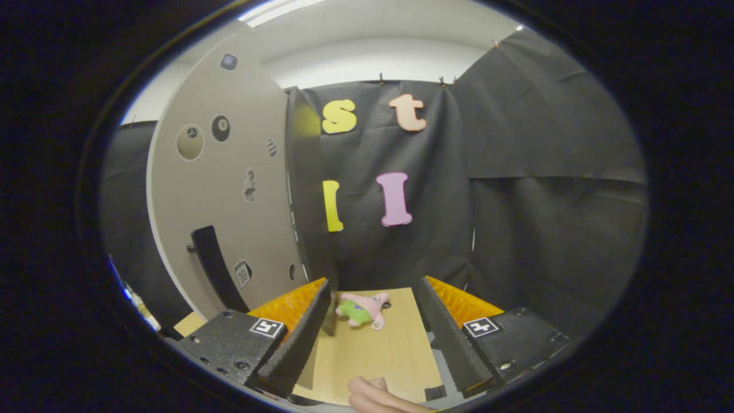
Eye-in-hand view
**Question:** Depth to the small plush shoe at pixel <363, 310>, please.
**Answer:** 61.4 centimeters

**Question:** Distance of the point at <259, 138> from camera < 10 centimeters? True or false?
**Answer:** False

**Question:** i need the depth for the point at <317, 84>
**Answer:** 88.5 centimeters

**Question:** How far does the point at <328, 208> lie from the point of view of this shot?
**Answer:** 96.0 centimeters

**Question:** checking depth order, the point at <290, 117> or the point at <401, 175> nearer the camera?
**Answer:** The point at <290, 117>

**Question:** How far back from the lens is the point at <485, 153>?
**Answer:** 72.7 centimeters

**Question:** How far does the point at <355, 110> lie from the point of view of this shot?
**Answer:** 88.1 centimeters

